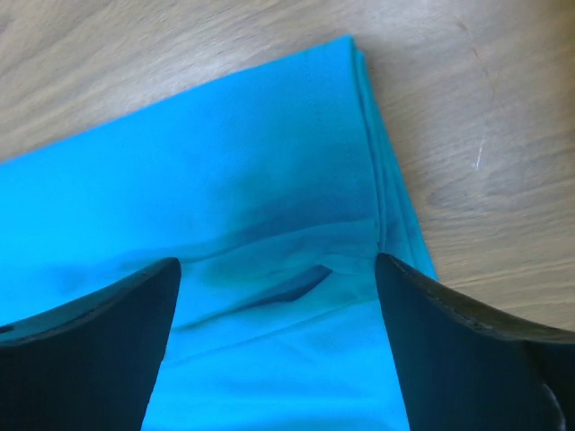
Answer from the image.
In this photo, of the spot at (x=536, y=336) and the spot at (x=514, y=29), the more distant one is the spot at (x=514, y=29).
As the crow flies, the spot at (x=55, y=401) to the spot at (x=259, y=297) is 0.126 metres.
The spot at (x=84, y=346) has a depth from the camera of 0.080 metres.
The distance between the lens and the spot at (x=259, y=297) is 0.192 metres.
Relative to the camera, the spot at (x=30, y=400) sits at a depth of 0.065 metres.
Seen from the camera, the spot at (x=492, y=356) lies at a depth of 0.064 metres.
